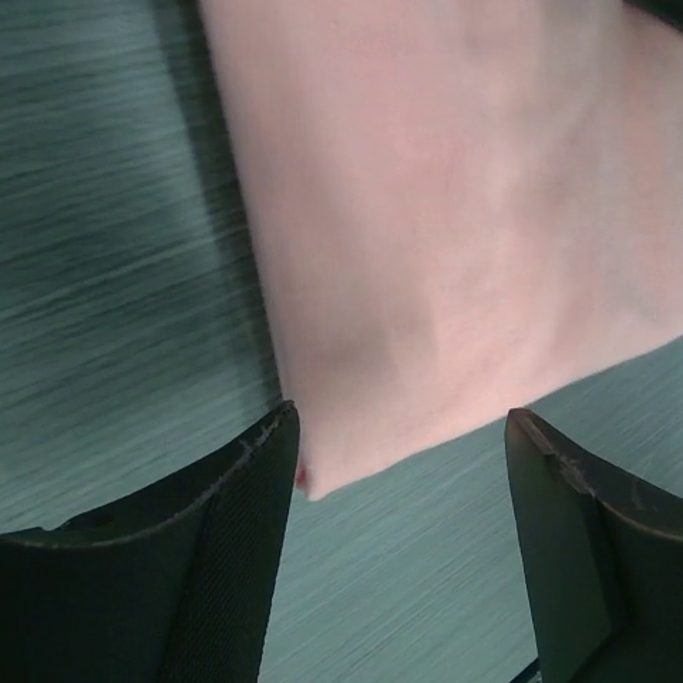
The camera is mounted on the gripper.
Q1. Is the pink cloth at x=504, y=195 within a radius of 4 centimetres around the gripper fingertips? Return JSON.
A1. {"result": false}

